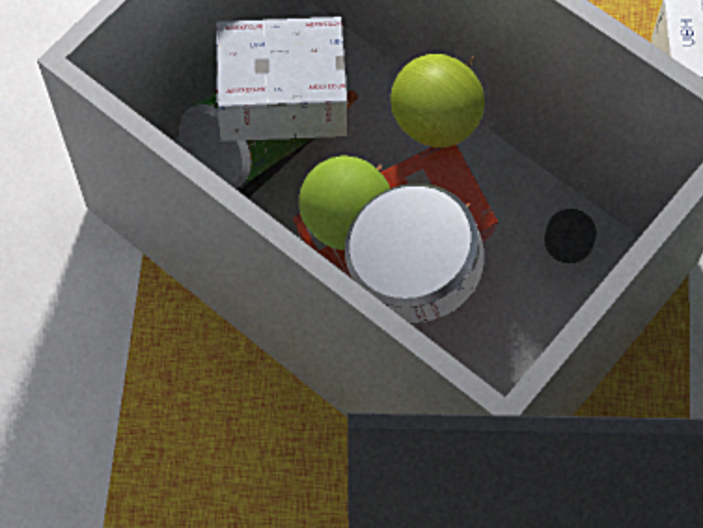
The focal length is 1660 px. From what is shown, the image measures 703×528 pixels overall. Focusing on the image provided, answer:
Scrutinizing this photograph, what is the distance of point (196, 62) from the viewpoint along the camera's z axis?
121.9 cm

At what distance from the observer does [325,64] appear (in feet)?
3.694

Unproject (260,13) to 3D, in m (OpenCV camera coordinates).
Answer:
(-0.070, -0.190, 1.258)

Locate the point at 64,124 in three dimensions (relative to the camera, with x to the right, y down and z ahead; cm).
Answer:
(-19.5, -9.5, 112.1)

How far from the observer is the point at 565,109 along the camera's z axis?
46.06 inches

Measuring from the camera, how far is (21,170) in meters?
1.269

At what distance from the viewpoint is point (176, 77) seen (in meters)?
1.207

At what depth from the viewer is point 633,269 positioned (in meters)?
0.994

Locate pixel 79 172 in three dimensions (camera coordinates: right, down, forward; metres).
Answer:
(-0.196, -0.066, 1.190)

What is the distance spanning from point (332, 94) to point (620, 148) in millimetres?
208

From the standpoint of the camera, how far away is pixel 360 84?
1.293 m

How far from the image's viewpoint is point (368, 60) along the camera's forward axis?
1.302 meters

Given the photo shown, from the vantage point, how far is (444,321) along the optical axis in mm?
1214
